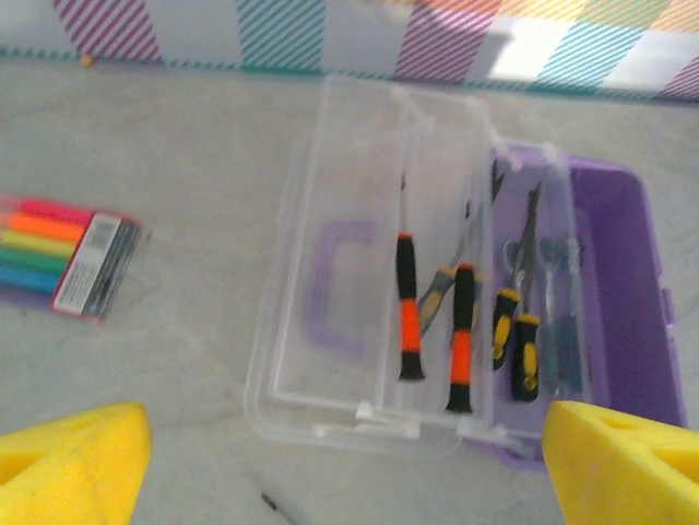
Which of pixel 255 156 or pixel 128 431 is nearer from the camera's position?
pixel 128 431

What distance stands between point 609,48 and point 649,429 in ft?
1.79

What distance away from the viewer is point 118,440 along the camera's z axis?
0.08 meters

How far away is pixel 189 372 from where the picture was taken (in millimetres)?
348

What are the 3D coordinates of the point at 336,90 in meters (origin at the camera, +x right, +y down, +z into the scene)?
(-0.007, -0.180, 0.443)

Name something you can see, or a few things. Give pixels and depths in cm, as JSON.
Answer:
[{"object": "marker pack", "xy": [66, 257], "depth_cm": 35.2}]

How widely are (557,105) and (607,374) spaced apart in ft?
1.04

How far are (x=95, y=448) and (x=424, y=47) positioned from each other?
0.50 meters

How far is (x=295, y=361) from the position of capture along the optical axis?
36.2cm

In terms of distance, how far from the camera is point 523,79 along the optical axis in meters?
0.52

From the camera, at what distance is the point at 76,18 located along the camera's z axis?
420 millimetres

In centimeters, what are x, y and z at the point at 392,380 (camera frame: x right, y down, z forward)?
(3.0, 7.1, 26.4)

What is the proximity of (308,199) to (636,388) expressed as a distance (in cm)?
32.9

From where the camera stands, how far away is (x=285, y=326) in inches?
14.64

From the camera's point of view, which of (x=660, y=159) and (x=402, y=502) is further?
(x=660, y=159)

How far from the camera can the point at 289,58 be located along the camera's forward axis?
474 millimetres

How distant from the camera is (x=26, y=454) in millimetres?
69

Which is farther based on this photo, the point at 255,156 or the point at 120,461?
the point at 255,156
